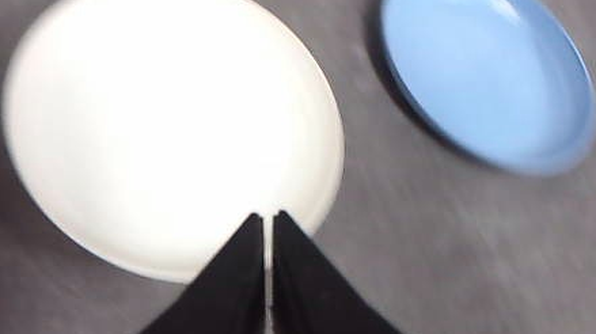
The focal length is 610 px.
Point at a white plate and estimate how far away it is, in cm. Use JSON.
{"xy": [170, 112], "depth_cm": 39.2}
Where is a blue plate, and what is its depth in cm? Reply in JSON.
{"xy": [483, 60], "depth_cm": 51.9}
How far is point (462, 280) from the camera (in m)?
0.409
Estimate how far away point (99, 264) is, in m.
0.332
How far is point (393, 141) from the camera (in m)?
0.447
